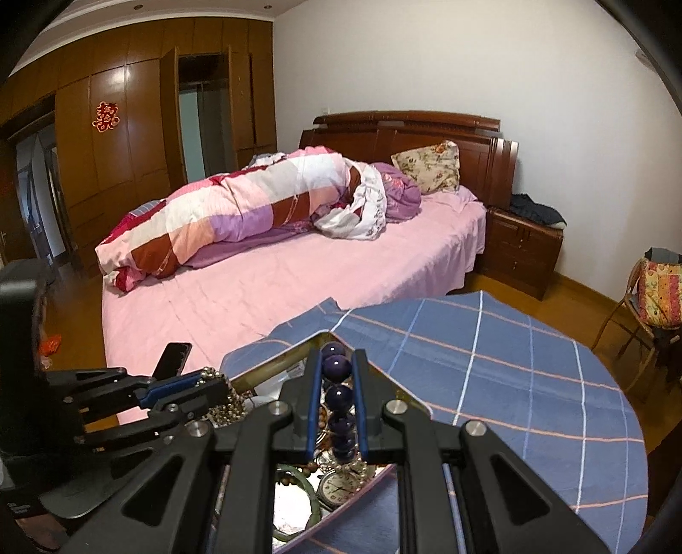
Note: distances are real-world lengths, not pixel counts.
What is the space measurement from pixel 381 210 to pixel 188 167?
120.71 inches

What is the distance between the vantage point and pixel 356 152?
1985mm

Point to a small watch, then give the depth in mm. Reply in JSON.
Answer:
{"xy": [339, 488], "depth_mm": 165}

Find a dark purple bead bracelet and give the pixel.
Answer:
(337,367)

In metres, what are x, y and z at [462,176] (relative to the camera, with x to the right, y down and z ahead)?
(0.871, -0.773, 1.479)

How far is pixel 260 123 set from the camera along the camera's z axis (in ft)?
8.392

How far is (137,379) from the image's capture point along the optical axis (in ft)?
0.413

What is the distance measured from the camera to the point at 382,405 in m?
0.079

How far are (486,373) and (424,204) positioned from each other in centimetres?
132.0

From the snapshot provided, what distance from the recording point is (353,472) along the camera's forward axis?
17.5 centimetres

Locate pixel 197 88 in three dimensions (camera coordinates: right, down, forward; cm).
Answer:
(-178.9, -268.5, 230.8)

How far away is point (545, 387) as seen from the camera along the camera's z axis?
22.9cm

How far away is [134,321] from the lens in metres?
0.593

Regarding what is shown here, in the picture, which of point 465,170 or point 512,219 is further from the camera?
point 465,170

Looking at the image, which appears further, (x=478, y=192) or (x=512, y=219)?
(x=478, y=192)

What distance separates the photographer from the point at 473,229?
1222mm

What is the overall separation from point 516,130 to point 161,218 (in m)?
2.115

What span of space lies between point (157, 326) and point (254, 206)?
51.5 cm

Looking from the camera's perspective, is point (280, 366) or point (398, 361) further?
point (398, 361)
